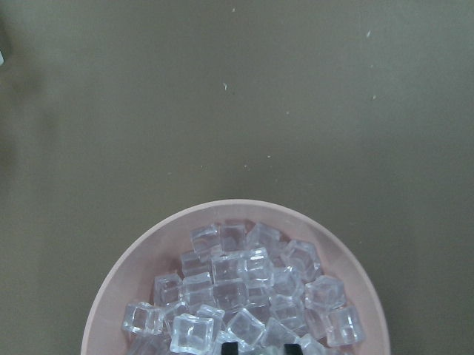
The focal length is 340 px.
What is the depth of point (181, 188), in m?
0.335
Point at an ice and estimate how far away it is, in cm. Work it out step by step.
Position in the image: (144, 317)
Edge pixels: (125, 314), (162, 322)
Apparent span = sqrt((162 - 125)^2 + (322 - 314)^2) = 38 px
True span ≈ 2.9 cm
Depth = focal length * true span / apparent span = 340 * 2.9 / 38 = 25.9 cm
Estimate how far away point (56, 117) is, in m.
0.341
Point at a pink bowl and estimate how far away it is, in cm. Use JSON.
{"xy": [152, 257], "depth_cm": 26.2}
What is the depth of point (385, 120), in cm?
35.6
